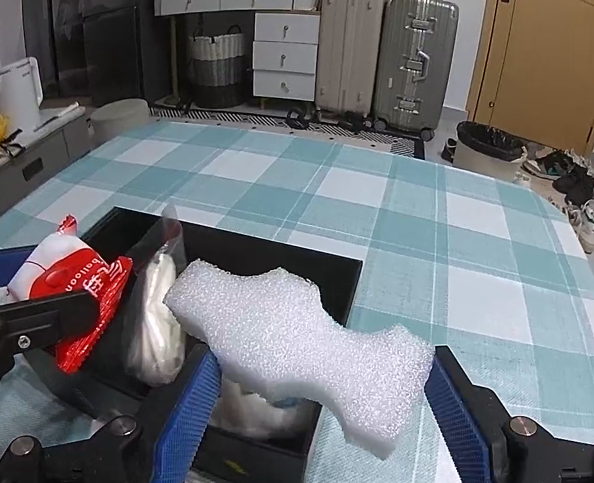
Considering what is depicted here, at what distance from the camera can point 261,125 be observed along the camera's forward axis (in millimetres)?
1809

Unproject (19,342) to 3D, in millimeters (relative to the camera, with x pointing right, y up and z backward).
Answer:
(-100, -34, -102)

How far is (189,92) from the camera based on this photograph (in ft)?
6.907

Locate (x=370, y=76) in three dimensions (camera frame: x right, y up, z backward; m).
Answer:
(0.351, 0.816, -1.694)

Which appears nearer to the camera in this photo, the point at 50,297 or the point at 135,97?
the point at 50,297

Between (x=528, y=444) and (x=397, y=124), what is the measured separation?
1878 mm

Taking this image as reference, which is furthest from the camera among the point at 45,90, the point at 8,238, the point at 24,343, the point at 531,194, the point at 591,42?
the point at 45,90

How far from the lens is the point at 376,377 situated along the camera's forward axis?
0.102 metres

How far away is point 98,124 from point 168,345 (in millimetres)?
1520

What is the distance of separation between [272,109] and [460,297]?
1905mm

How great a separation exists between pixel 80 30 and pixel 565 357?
2.859 metres

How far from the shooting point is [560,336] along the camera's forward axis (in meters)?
0.251

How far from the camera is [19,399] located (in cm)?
18.8

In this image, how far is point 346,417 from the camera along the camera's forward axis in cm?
9.8

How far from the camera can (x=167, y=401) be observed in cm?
8.3

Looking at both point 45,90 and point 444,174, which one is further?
point 45,90

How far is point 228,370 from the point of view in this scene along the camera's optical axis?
0.368 ft

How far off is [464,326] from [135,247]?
0.828ft

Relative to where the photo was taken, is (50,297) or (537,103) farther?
(537,103)

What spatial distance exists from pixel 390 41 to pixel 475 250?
1573 millimetres

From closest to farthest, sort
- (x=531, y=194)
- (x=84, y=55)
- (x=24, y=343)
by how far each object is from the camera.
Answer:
(x=24, y=343) → (x=531, y=194) → (x=84, y=55)

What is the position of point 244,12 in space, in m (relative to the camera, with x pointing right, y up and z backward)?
(-0.348, 1.418, -1.987)

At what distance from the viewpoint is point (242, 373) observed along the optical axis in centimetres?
10.9
